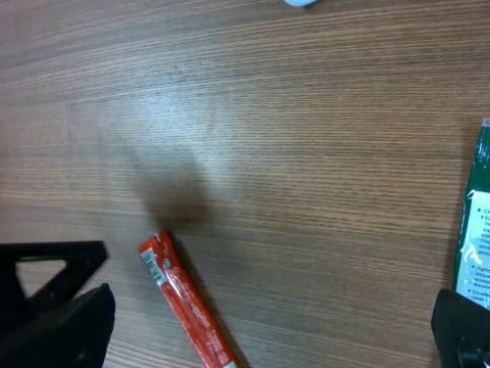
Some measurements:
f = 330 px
Lining my fingers up with the red packet at pixel (x=157, y=248) takes a sideways move of 10 centimeters to the left.
The along-axis distance from the fingertips to the red packet at pixel (x=157, y=248) works out to 16 centimeters.
